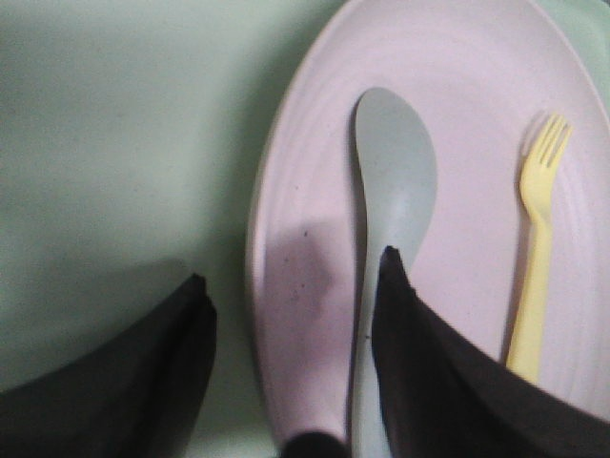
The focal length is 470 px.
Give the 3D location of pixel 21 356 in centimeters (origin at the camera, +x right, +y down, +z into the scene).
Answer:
(-6.3, 3.3, 10.5)

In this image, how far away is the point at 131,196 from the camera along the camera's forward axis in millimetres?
120

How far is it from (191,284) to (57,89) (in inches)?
2.22

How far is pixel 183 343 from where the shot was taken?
99 millimetres

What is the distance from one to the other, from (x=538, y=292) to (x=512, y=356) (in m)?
0.033

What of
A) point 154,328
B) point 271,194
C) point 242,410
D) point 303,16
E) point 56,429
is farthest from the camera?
point 303,16

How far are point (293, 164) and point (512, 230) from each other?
137 millimetres

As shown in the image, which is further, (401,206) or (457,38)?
(457,38)

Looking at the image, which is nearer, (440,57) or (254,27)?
(254,27)

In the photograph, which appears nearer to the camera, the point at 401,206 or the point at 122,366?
the point at 122,366

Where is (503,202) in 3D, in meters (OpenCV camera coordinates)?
(0.092, -0.002, 0.219)

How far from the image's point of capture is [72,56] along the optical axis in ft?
0.376

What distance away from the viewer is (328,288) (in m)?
0.150

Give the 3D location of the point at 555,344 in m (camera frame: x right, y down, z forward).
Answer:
(0.124, 0.068, 0.234)

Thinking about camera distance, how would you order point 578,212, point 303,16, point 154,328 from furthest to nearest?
point 578,212 → point 303,16 → point 154,328

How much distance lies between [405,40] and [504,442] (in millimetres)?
142

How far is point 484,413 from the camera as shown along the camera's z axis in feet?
0.227

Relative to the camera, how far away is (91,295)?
11.3 cm

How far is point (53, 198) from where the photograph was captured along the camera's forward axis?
11.0 centimetres

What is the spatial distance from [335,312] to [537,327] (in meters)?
0.116

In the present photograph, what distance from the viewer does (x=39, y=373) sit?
0.107m

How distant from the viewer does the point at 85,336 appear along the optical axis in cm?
11.2

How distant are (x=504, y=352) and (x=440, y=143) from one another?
3.81 inches
